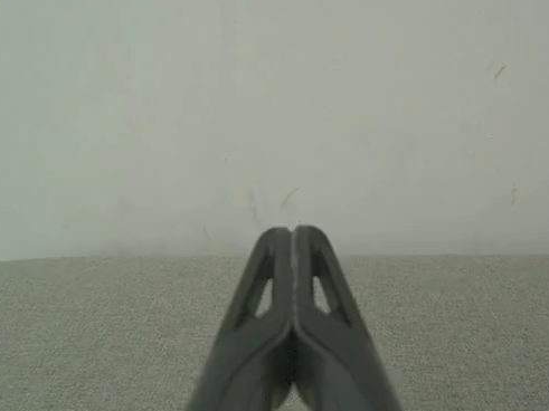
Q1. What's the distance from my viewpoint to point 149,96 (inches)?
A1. 20.8 in

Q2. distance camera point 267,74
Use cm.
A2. 50.5 cm

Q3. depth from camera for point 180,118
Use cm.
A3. 53.8 cm

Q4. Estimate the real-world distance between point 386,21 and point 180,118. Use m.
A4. 0.216 m

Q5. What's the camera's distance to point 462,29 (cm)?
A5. 46.4 cm

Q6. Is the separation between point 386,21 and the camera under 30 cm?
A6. no

